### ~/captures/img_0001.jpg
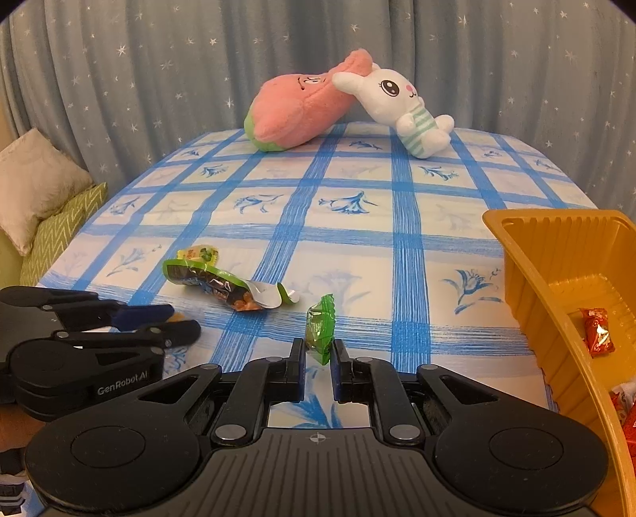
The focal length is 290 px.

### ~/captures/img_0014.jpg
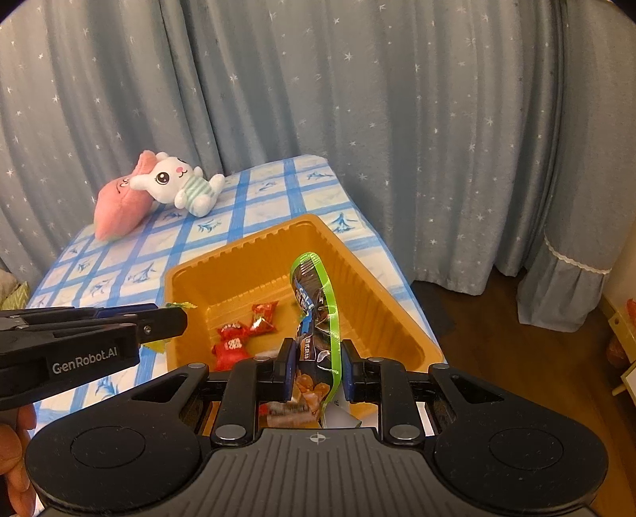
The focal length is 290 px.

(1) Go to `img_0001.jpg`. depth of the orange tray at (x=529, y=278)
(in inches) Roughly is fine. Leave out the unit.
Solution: 6
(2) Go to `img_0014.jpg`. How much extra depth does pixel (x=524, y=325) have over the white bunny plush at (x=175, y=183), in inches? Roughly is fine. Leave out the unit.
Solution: 22
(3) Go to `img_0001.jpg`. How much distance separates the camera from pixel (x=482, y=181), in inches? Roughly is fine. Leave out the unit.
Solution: 14
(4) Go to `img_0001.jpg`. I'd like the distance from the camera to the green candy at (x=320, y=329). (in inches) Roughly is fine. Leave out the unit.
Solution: 5
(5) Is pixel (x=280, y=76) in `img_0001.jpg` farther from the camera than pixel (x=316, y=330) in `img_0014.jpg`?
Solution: yes
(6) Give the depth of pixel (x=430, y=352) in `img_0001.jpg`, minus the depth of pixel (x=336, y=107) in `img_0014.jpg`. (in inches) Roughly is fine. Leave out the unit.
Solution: -22
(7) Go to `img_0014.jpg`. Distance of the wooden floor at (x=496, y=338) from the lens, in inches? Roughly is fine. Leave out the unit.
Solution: 42
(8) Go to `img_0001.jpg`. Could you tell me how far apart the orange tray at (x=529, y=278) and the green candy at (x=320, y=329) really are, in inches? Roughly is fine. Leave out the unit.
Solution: 5
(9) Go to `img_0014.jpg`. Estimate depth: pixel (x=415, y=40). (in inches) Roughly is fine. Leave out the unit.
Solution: 26
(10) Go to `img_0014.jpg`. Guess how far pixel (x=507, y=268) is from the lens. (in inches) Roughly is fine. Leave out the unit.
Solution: 48
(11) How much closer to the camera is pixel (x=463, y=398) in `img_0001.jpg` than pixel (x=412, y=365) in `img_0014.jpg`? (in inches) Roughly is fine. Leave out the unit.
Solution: 6
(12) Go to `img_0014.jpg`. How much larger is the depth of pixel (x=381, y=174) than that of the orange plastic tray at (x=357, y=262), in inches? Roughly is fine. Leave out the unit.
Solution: 22
